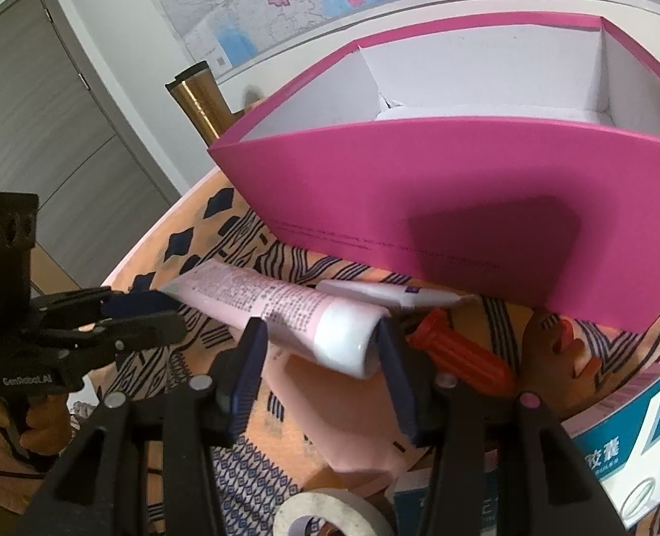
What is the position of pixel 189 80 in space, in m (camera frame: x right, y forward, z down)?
(-0.225, 0.367, -0.298)

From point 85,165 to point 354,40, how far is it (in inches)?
51.85

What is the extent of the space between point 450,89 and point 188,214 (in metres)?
0.399

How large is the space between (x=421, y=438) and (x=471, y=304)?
10.2 cm

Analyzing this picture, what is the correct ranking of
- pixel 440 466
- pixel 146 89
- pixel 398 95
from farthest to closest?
pixel 146 89 > pixel 398 95 > pixel 440 466

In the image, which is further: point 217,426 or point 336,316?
point 336,316

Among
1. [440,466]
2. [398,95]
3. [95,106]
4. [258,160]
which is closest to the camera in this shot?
[440,466]

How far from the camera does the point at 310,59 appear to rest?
40.7cm

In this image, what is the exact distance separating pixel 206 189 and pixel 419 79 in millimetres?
366

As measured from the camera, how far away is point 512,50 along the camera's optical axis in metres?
0.188

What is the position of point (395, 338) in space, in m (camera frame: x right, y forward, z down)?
(0.023, 0.101, 0.025)

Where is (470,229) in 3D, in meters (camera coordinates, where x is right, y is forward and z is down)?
(0.060, 0.116, -0.016)

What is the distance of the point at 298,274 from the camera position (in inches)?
8.84

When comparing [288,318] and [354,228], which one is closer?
[288,318]

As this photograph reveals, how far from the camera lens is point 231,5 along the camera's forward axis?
0.364 m

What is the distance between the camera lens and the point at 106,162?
1009mm

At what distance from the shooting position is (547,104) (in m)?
0.210

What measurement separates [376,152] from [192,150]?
110.0 centimetres

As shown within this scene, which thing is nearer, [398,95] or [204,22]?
[398,95]

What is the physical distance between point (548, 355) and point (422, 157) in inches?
3.64

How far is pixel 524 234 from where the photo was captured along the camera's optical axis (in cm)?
9.8

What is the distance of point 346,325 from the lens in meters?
0.114

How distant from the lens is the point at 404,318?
5.68 inches
